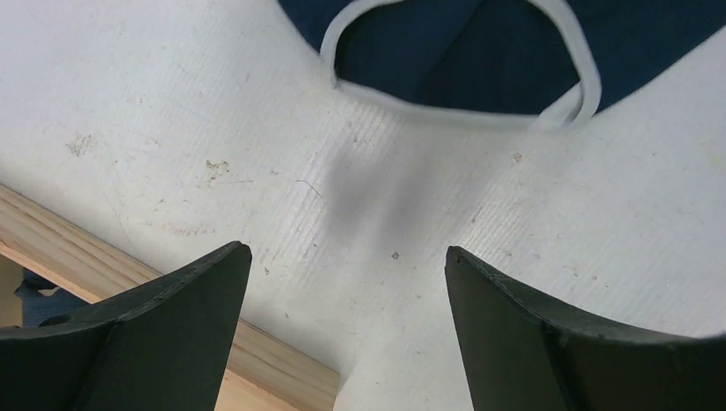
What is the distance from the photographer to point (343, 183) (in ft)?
0.779

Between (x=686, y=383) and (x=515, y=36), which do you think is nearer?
(x=686, y=383)

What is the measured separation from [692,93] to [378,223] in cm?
18.8

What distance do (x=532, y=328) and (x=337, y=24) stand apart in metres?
0.201

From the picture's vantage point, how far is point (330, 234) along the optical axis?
0.245m

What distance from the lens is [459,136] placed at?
226mm

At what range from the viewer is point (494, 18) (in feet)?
0.688

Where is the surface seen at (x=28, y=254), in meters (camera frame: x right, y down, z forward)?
(-0.194, 0.028, 0.215)

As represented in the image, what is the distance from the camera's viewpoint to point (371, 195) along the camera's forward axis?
9.34 inches

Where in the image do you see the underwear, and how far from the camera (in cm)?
[463, 56], 21.4 cm

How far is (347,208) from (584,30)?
0.166 metres

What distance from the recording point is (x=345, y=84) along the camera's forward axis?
226 millimetres

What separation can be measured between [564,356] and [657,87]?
21.7cm

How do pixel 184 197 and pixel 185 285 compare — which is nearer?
pixel 185 285

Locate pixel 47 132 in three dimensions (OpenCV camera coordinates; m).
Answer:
(-0.212, -0.049, 0.250)

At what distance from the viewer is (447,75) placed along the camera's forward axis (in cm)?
21.7

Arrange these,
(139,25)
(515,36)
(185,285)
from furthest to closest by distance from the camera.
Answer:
(139,25) > (515,36) > (185,285)

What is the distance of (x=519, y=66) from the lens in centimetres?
21.3
